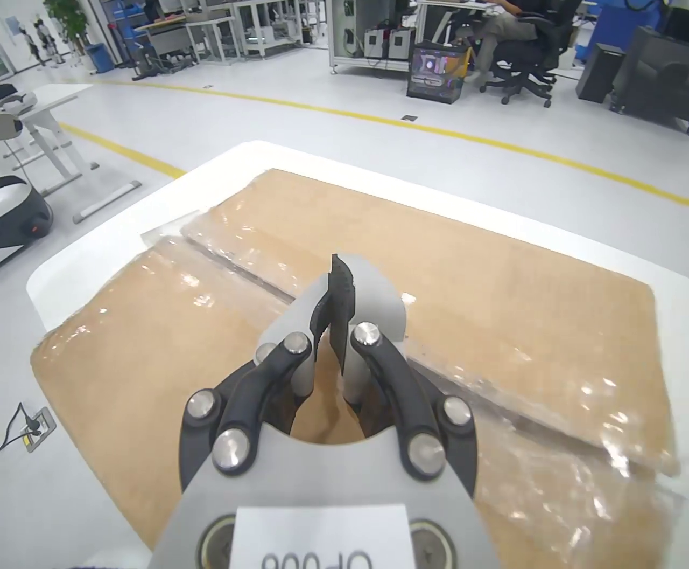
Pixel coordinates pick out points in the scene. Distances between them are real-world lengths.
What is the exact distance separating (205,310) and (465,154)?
6.705 ft

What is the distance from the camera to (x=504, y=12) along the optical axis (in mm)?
2114

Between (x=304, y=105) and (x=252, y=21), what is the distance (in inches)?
116.31

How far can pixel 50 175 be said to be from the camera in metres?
1.967

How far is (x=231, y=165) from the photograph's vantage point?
612 millimetres

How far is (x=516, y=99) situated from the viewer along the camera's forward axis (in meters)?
2.300

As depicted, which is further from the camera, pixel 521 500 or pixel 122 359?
pixel 122 359

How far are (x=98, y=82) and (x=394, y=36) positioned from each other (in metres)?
4.626

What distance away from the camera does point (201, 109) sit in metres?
2.621

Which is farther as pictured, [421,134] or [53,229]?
[421,134]

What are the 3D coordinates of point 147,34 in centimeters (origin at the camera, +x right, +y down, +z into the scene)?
(-275.5, -366.8, 356.5)

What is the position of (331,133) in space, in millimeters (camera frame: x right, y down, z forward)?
(-10, -1156, 2057)

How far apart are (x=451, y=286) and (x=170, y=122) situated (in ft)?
10.603

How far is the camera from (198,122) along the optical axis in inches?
94.75

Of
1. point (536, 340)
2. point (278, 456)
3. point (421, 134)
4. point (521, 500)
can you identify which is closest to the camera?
point (278, 456)

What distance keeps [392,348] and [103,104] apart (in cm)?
481.9

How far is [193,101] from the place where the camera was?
2.830 meters

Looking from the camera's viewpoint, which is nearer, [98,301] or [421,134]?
[98,301]

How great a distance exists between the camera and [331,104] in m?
2.458

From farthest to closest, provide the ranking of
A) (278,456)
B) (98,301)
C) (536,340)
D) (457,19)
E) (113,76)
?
1. (113,76)
2. (457,19)
3. (98,301)
4. (536,340)
5. (278,456)

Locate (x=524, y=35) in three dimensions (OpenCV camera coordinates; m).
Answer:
(1.722, -2.153, 2.042)

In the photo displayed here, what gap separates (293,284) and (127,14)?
6.058 m

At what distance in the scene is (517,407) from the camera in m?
0.105
